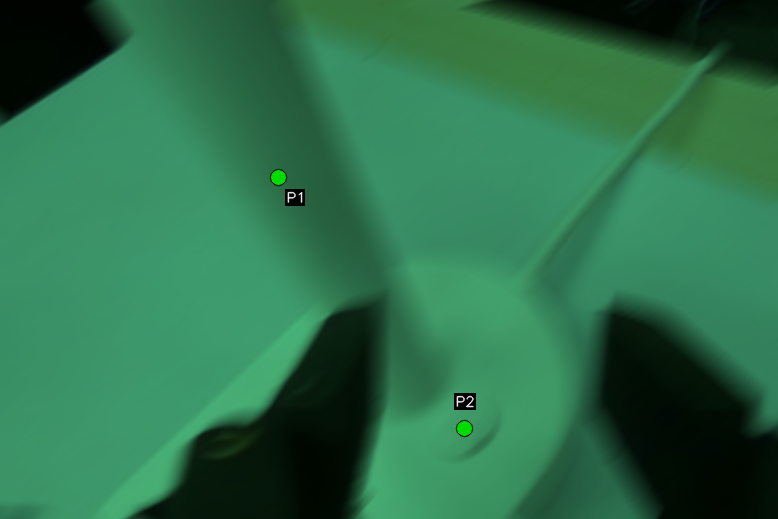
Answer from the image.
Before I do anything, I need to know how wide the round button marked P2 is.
1.4 centimetres

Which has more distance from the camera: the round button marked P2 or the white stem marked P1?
the round button

